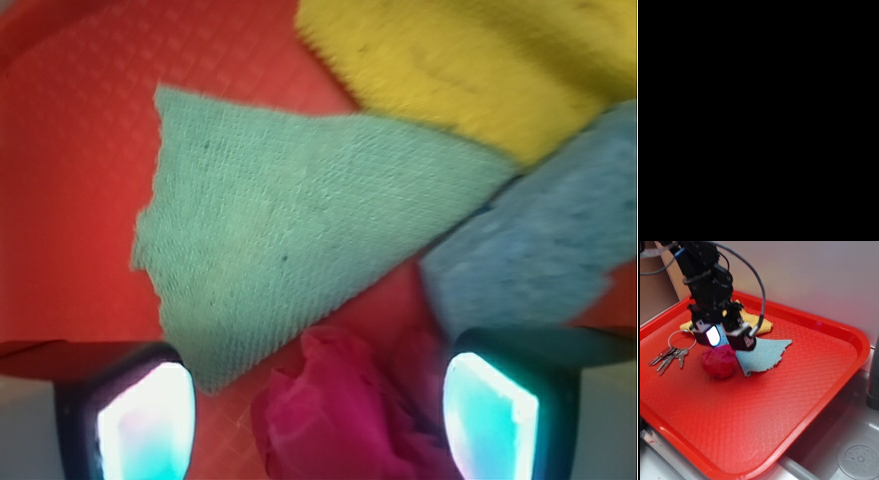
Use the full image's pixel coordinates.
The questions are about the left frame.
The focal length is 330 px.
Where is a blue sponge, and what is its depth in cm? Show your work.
Location: (542, 246)
Edge pixels: (514, 183), (599, 297)
Size in pixels = sqrt((599 - 514)**2 + (297 - 183)**2) = 142 px
Real size ~ 3.1 cm
Depth = focal length * real size / size in pixels = 330 * 3.1 / 142 = 7.2 cm
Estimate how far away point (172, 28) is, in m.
0.110
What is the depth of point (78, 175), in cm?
11.8
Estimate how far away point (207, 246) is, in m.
0.101
